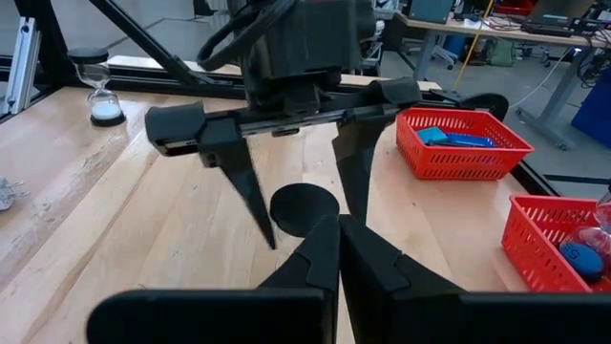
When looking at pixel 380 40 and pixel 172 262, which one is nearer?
pixel 172 262

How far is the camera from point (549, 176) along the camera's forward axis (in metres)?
1.929

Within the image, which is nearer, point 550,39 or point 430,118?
point 430,118

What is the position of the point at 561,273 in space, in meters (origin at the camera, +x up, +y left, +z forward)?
(-0.077, -0.199, 0.240)

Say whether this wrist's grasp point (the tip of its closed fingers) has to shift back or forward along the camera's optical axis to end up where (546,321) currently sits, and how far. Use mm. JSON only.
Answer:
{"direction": "back", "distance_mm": 74}

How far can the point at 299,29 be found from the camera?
14.4 centimetres

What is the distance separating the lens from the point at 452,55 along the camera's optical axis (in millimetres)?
3440

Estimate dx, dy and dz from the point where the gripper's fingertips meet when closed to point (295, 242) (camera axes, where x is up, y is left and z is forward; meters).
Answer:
(-0.047, 0.023, 0.194)

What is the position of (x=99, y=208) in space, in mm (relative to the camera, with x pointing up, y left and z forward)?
(-35, 215, 317)

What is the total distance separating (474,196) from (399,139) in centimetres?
12.5

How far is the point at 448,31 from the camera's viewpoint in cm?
179.9

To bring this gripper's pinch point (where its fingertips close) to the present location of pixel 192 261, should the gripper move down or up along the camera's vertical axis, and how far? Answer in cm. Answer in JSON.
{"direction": "down", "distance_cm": 5.9}

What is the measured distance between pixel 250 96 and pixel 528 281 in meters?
0.292

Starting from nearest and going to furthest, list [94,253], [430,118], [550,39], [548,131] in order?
[94,253] < [430,118] < [550,39] < [548,131]

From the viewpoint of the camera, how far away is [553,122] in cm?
245.2

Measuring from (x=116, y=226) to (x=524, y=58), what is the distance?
186.38 inches

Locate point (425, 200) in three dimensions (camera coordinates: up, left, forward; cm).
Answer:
(-3.1, -14.2, 37.3)

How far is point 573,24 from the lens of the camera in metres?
1.983

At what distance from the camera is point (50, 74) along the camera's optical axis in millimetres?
527

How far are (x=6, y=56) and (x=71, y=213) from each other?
467 mm

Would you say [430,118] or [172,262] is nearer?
[172,262]

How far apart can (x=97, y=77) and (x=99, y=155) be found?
0.368 ft

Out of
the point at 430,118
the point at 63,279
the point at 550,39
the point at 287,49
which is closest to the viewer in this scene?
the point at 287,49

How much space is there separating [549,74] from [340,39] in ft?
13.036

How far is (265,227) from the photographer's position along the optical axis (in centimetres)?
19.9

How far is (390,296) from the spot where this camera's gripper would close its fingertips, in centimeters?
5.2

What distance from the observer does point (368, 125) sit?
201mm
